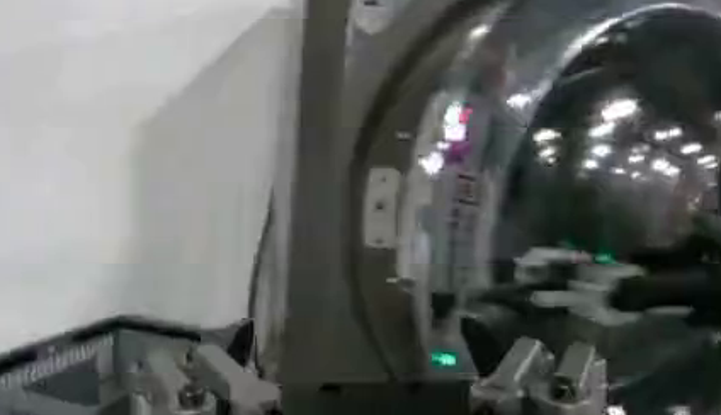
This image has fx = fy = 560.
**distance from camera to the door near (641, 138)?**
2.1 feet.

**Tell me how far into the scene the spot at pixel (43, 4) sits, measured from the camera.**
4.1 feet.

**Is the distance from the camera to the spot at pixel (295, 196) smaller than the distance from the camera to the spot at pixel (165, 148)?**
Yes.

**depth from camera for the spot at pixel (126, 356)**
4.2 feet.

